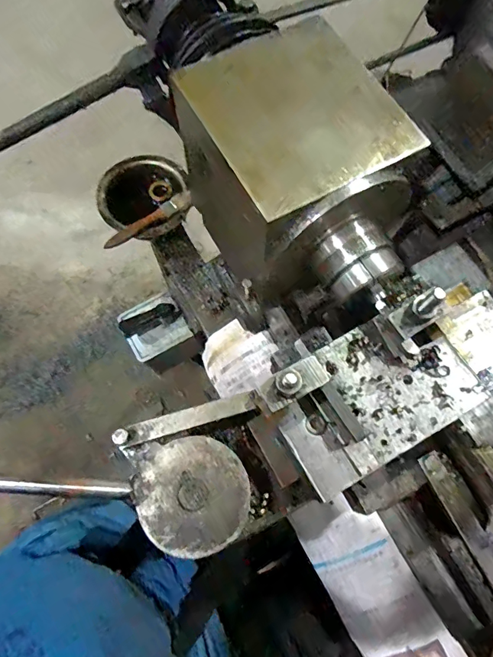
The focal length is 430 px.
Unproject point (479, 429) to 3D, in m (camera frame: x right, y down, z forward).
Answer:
(0.230, 0.100, 0.429)

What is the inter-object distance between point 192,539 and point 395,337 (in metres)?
0.25

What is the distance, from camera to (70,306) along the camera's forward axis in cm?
142.6

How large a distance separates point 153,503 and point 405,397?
0.790 ft

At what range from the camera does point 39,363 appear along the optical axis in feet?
4.49

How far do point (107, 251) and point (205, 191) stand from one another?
3.454ft

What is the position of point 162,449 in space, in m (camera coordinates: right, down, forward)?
(-0.077, 0.111, 0.397)

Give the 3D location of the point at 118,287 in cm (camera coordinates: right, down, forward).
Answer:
(-42.4, -13.6, 143.9)

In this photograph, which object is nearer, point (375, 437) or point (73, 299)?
point (375, 437)

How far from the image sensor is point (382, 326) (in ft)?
1.30

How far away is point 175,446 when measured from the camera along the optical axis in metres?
0.40

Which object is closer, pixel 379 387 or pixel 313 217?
pixel 313 217

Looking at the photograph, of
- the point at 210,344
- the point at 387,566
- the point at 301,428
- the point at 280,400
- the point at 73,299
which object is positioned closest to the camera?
the point at 280,400

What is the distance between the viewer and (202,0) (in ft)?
1.50

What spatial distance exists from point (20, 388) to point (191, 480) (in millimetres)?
1141

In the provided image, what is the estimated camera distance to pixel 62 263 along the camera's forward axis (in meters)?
1.49

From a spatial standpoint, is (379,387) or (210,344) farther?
(210,344)

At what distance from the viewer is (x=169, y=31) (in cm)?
47.0

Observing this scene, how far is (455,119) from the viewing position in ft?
1.68

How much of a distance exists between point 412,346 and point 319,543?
287 millimetres

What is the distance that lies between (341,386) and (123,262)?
1.23m

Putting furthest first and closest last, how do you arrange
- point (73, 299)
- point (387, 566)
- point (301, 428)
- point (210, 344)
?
point (73, 299) > point (210, 344) > point (387, 566) > point (301, 428)

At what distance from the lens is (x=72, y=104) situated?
0.48 m
